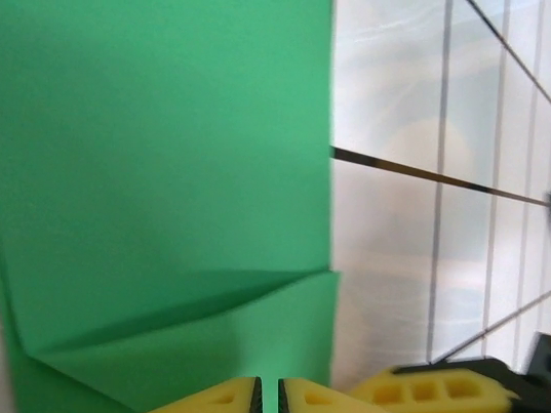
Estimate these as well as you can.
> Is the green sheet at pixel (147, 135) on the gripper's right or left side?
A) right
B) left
B
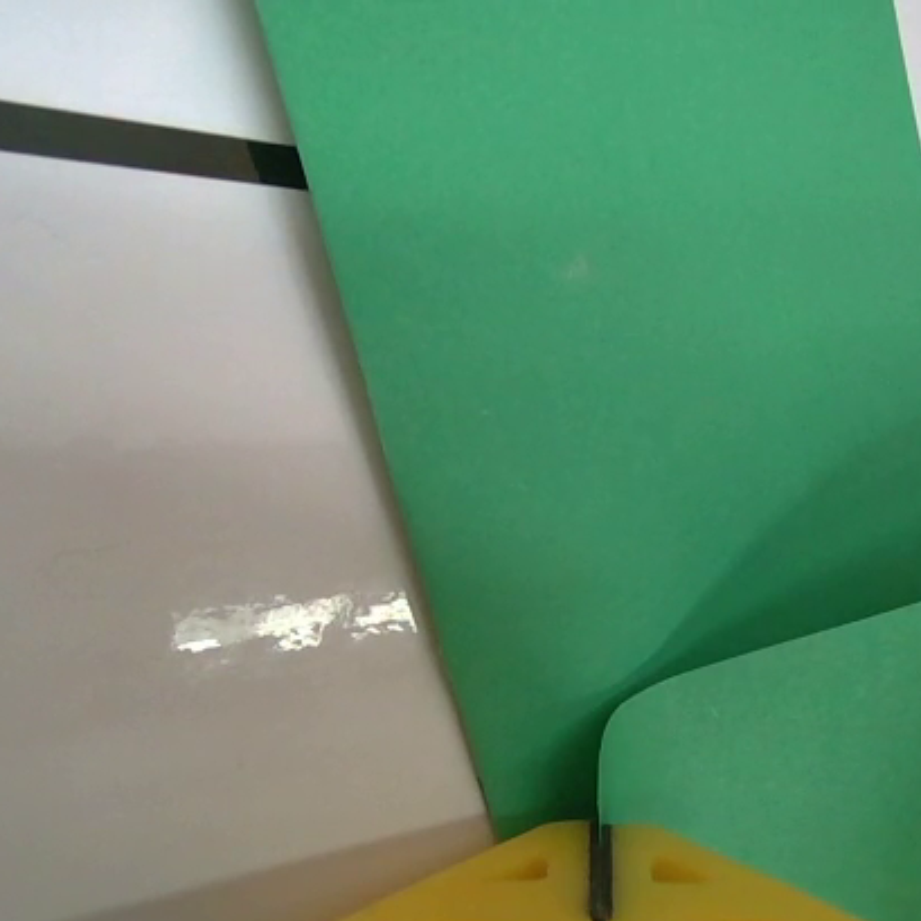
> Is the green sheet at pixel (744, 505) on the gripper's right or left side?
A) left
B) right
B
